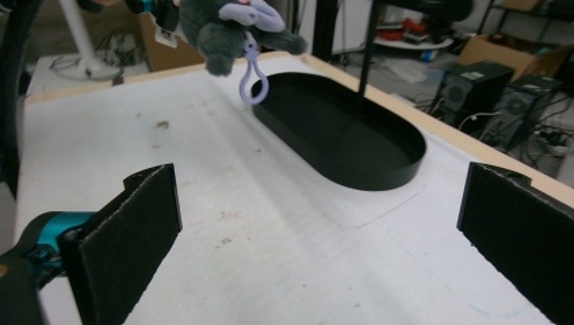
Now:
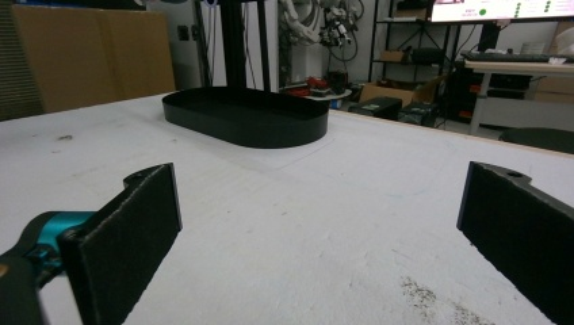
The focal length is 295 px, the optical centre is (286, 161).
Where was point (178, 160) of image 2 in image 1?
[260, 187]
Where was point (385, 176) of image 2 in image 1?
[474, 272]
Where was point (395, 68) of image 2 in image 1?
[519, 19]
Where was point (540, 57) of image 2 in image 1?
out of view
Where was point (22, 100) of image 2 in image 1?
[123, 16]
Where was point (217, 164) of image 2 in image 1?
[298, 203]
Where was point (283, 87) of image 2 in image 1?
[374, 27]
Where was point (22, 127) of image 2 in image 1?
[128, 100]
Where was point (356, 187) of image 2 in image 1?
[438, 282]
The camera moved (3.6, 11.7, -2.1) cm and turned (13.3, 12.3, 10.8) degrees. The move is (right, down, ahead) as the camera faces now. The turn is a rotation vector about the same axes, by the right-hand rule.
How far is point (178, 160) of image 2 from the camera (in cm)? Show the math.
Same point in image 1: (260, 187)
Lens distortion: small
With the camera's turn undone = (260, 187) rotated by (-13.3, -12.3, -10.8) degrees = (204, 273)
Disparity in y = 273 - 160 = 113 px
Pixels from centre = 273 - 161 = 112 px
Depth = (focal length * move down - pixels from centre * move ahead) / disparity = (295 * 11.7 - 112 * (-2.1)) / 113 = (3451.5 - (-235.2)) / 113 = 3686.7 / 113 = 32.6 cm
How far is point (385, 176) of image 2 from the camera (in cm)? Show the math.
Same point in image 1: (474, 272)
Lens distortion: small
With the camera's turn undone = (474, 272) rotated by (-13.3, -12.3, -10.8) degrees = (431, 307)
Disparity in y = 307 - 176 = 131 px
Pixels from centre = 307 - 161 = 146 px
Depth = (focal length * move down - pixels from centre * move ahead) / disparity = (295 * 11.7 - 146 * (-2.1)) / 131 = (3451.5 - (-306.6)) / 131 = 3758.1 / 131 = 28.7 cm
